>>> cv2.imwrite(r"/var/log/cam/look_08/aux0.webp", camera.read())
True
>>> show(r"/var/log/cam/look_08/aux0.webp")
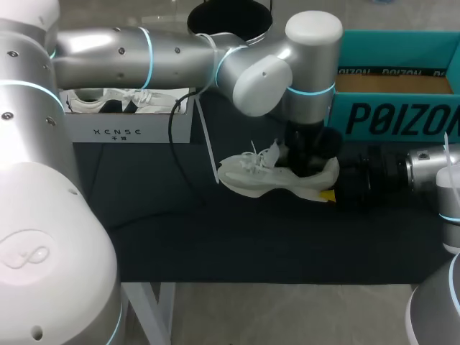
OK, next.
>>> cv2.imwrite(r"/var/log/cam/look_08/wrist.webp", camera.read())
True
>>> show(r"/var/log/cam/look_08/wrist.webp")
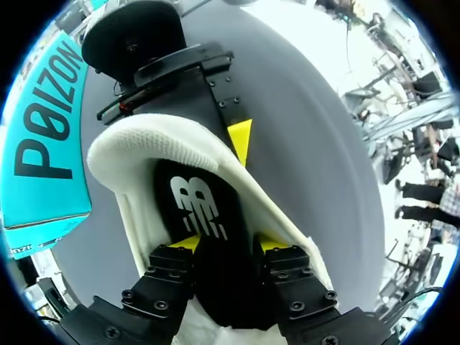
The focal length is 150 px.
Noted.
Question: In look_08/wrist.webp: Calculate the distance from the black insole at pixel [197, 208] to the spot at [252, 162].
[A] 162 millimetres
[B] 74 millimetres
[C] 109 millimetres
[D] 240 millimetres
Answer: B

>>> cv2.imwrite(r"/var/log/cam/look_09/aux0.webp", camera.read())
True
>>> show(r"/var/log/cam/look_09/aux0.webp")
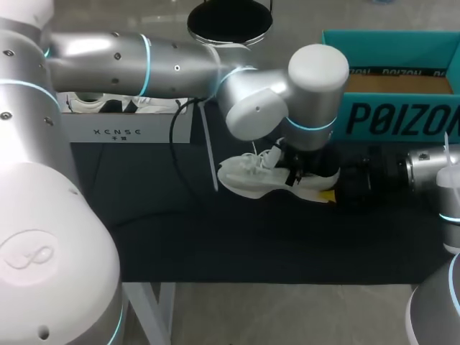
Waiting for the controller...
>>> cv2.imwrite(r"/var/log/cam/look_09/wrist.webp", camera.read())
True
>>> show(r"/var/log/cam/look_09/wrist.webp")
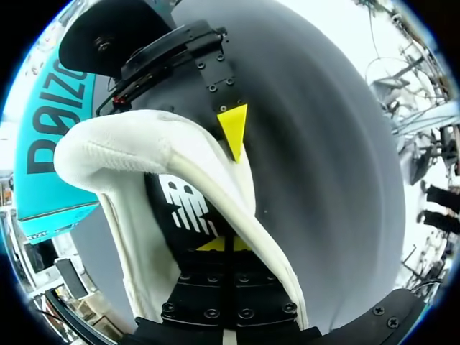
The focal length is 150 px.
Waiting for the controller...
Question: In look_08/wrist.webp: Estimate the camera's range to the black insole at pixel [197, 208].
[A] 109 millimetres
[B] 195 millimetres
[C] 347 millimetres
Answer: A

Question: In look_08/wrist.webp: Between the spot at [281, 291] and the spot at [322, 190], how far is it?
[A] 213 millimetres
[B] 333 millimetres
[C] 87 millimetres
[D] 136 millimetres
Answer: D

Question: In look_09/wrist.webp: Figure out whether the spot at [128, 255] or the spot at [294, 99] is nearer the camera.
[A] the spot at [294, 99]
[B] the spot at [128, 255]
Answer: B

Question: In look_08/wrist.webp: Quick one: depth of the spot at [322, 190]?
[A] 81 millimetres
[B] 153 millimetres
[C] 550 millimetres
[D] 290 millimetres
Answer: B

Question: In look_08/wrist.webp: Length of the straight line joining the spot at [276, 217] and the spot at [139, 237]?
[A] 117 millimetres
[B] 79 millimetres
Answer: B

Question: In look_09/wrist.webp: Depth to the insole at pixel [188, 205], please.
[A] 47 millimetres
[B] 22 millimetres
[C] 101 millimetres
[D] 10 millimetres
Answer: C

